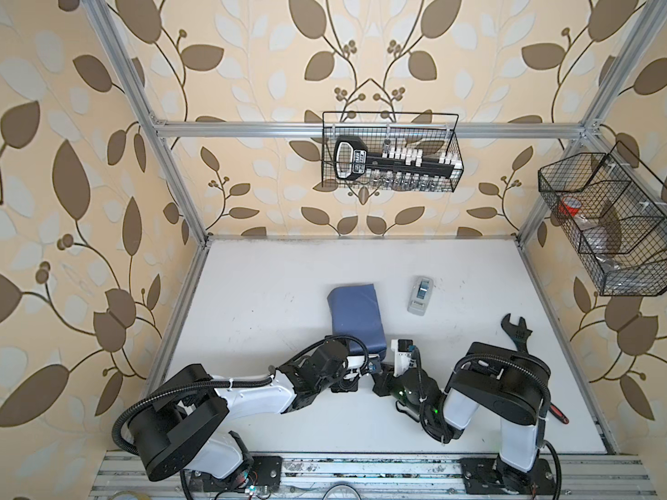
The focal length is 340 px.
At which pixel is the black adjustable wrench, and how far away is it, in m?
(519, 334), 0.967 m
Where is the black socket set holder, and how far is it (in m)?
(353, 161), 0.858 m
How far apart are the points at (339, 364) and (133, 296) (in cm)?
58.7
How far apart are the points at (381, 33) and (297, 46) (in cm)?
19.7
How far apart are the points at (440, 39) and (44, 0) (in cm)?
81.7
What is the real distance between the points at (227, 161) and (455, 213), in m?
0.78
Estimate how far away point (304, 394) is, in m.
0.63
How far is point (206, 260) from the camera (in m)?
1.18
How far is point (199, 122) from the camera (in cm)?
93.0
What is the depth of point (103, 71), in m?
0.78
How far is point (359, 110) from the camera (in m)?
0.91
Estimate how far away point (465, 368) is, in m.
0.58
